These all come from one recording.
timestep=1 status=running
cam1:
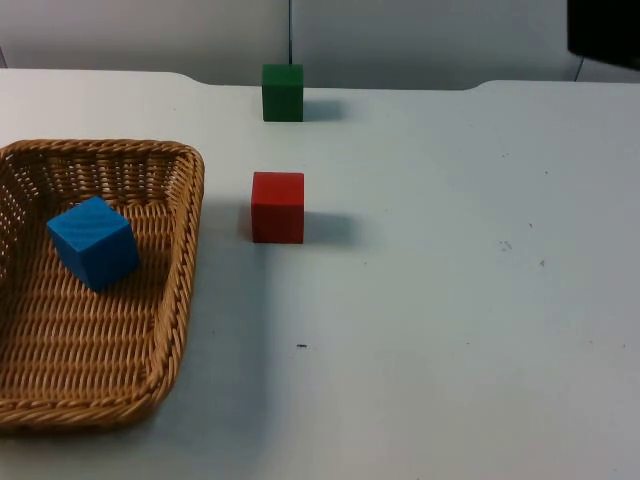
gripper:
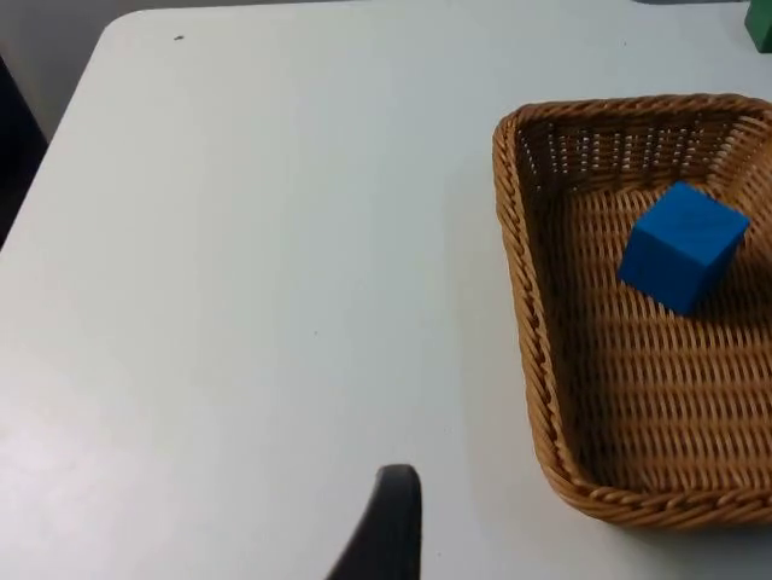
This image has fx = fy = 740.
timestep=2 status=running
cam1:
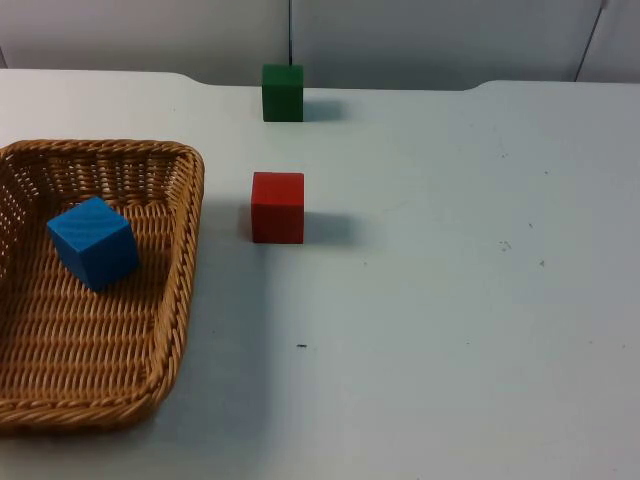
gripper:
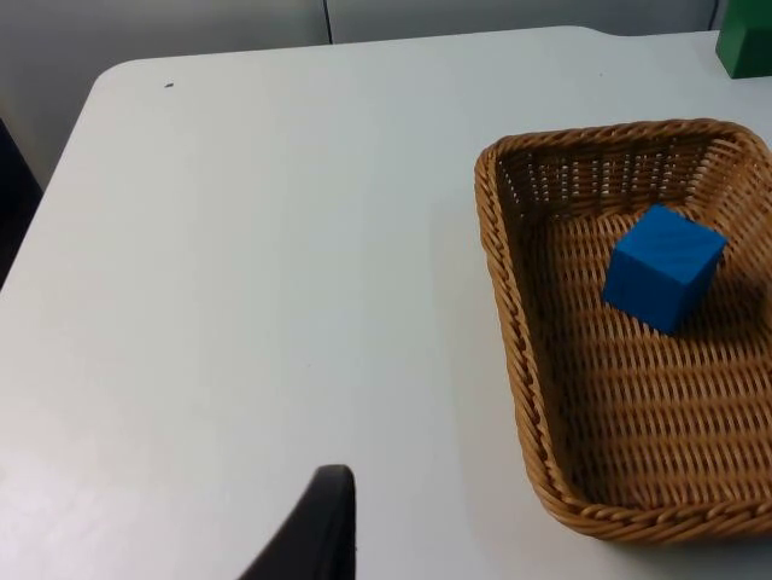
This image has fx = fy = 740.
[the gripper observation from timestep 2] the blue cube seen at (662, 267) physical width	2.5 inches
